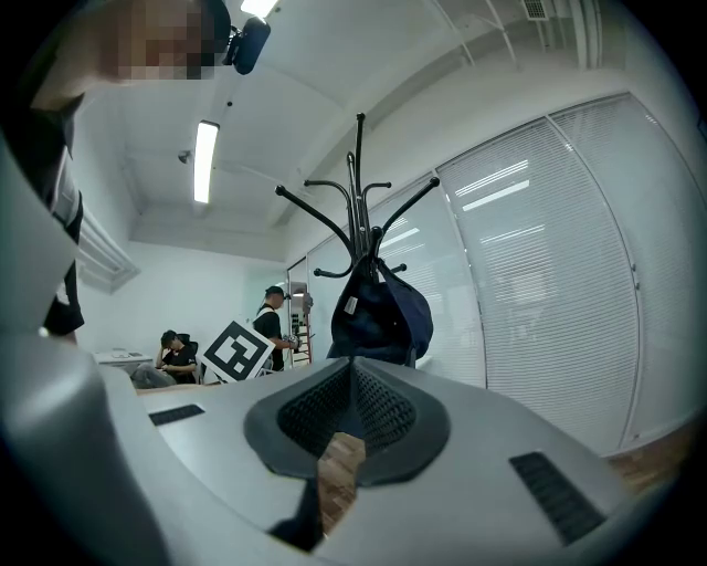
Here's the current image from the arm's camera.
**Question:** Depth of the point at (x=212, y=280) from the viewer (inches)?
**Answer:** Looks like 88.2 in.

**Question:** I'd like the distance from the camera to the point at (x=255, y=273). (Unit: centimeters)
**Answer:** I'd estimate 268.8 cm.

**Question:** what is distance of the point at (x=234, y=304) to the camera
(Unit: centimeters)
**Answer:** Its depth is about 237.6 cm.

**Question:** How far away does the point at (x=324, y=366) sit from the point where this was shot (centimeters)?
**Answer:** Estimated at 9.1 cm.

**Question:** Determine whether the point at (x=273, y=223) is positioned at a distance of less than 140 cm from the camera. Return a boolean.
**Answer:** false

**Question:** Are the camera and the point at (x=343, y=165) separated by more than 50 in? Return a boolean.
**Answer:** true

